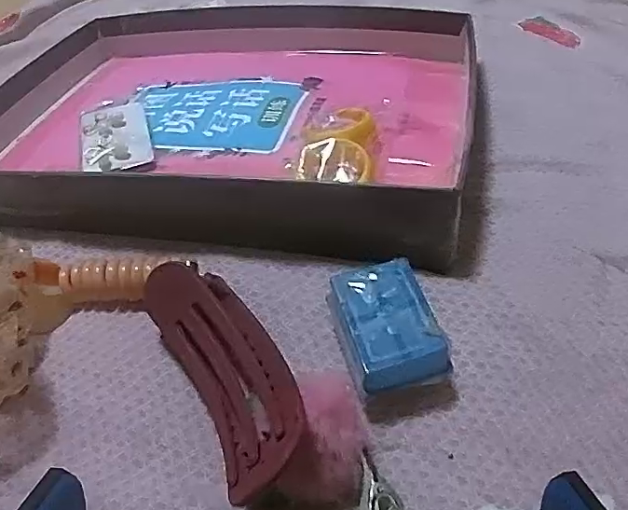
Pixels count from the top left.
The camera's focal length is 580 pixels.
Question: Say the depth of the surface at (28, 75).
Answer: around 0.371 m

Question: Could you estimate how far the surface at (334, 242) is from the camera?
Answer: around 0.235 m

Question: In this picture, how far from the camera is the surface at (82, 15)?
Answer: around 0.542 m

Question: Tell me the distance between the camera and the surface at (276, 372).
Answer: around 0.173 m

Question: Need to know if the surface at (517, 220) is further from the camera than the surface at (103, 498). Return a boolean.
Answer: true

